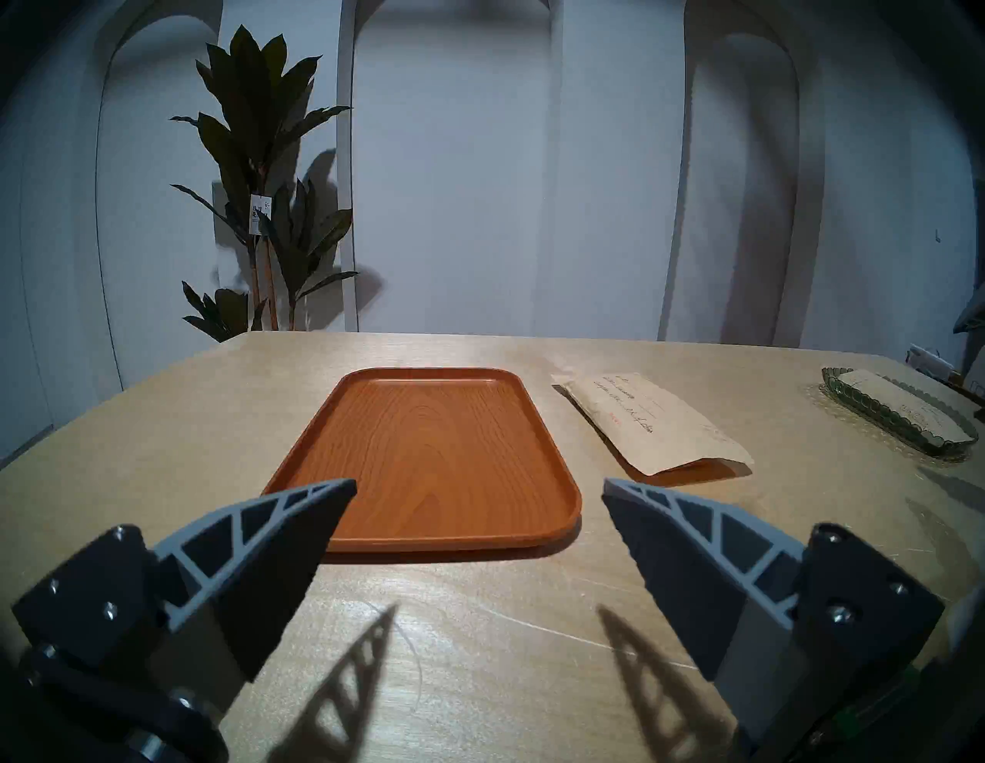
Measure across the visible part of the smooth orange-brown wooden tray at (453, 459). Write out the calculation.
Actual size ≈ 17.3 cm
Edge pixels: (284, 460), (562, 460)
Size in pixels = 562 − 284 = 278 px
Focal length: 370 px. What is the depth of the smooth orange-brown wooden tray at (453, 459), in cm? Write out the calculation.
Distance from the camera = focal length × actual size / size in pixels = 370 × 17.3 / 278 = 23.0 cm
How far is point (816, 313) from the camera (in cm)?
160.0
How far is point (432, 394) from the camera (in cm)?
34.4
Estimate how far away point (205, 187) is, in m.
1.399
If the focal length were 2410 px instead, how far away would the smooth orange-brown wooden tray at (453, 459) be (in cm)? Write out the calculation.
Distance from the camera = focal length × actual size / size in pixels = 2410 × 17.3 / 278 = 150.0 cm
